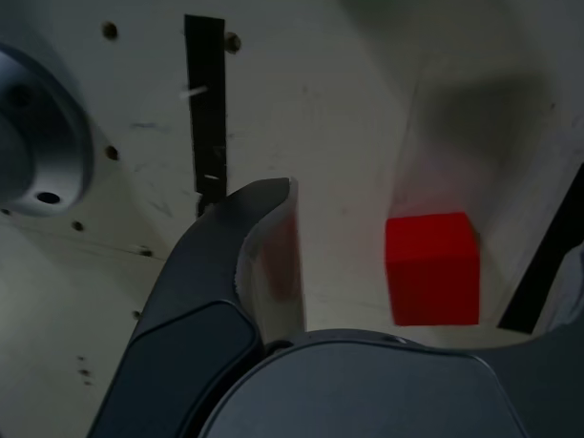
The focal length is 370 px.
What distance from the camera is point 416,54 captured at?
0.161 m

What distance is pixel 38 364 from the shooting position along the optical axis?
358mm

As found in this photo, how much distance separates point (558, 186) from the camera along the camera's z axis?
0.174 meters

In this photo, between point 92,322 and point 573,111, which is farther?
point 92,322

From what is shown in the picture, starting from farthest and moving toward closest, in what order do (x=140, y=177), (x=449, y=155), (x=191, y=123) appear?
(x=140, y=177)
(x=191, y=123)
(x=449, y=155)

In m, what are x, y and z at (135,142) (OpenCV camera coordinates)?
(-0.090, -0.044, 0.214)

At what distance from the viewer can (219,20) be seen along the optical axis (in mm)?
172

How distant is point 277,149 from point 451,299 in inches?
4.44

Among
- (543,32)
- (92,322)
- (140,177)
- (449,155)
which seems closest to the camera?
(543,32)

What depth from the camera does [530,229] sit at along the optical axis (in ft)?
0.615

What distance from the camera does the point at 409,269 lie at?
16.8 centimetres

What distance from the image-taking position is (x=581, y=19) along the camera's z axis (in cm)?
14.2

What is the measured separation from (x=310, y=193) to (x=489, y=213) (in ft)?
0.303

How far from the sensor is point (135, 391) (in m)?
0.061

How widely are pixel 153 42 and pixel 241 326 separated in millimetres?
169

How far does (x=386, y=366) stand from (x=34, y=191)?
0.787 feet

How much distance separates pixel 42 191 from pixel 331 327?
203 millimetres

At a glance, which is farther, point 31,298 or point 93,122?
point 31,298

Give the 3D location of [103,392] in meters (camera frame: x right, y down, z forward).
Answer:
(-0.182, 0.168, 0.359)

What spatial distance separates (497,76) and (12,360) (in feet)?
1.523

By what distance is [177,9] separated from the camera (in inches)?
6.83

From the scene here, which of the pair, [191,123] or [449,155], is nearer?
[449,155]

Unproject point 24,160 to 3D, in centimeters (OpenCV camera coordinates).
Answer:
(-14.9, -3.2, 20.6)
